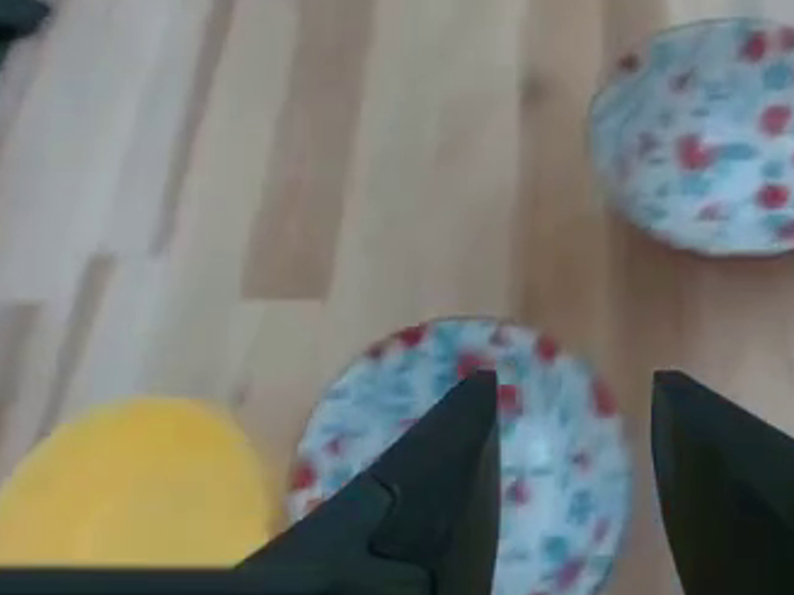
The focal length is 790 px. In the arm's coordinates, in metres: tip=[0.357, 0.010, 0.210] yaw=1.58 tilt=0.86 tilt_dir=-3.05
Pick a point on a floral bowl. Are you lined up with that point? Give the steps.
Floral bowl: pixel (557, 465)
Spot straight below the gripper: (585, 567)
Offset right in the picture ≈ -0.010 m
Offset up in the picture ≈ 0.042 m
Picture right, in the arm's axes = (cos(yaw), sin(yaw)) = (cos(1.58), sin(1.58)) = (-0.009, 1.000)
Picture up, in the arm's axes = (-sin(yaw), cos(yaw)) = (-1.000, -0.009)
Move = offset right · picture right + offset up · picture up = -0.010 · (-0.009, 1.000) + 0.042 · (-1.000, -0.009) = (-0.042, -0.010) m
New position = tip + move = (0.357, 0.010) + (-0.042, -0.010) = (0.315, 0.000) m
Distance to move = √((-0.042)² + (-0.010)²) = 0.043 m
Lined up (within 0.02 m)? 0.043 ≥ 0.02, so no
